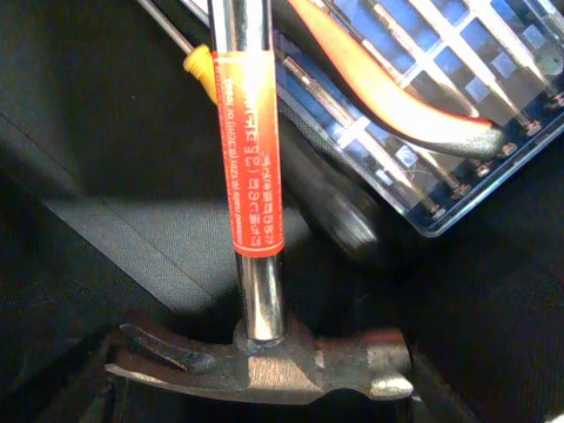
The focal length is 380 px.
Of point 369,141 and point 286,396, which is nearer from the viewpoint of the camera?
point 286,396

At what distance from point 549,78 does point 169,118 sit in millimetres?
112

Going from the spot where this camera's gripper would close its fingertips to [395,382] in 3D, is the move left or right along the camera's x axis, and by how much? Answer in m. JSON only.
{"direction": "right", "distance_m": 0.028}

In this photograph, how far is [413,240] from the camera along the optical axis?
12.4 centimetres

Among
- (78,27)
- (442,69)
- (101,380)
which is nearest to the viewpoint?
(101,380)

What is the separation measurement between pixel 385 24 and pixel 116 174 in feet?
0.331

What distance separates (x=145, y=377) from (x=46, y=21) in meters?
0.117

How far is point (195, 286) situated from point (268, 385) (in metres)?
0.076

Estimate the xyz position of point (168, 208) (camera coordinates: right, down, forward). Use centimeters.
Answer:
(-4.2, -0.1, 14.0)

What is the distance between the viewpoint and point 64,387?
6.0 cm

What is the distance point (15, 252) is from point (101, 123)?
0.050 meters

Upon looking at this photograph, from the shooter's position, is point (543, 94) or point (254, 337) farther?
point (543, 94)

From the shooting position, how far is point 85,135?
0.434 feet

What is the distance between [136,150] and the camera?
0.134 metres

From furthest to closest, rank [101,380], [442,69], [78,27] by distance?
[78,27] → [442,69] → [101,380]

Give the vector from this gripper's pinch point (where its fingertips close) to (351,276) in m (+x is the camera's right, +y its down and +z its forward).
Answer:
(0.031, -0.009, 0.050)

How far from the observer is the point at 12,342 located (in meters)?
0.094

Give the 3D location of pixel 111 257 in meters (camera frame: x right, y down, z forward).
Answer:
(-0.067, 0.018, 0.146)

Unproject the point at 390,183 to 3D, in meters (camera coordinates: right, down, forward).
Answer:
(0.032, -0.008, 0.114)

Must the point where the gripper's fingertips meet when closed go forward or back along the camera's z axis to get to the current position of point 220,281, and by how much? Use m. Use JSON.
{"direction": "forward", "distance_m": 0.054}

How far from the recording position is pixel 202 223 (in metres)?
0.142

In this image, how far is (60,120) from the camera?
131 mm

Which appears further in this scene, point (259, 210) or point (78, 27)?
point (78, 27)

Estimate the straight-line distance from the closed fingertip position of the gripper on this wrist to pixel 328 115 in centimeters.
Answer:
6.4

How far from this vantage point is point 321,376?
3.26 inches

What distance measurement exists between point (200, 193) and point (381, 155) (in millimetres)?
65

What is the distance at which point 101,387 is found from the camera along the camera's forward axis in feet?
0.212
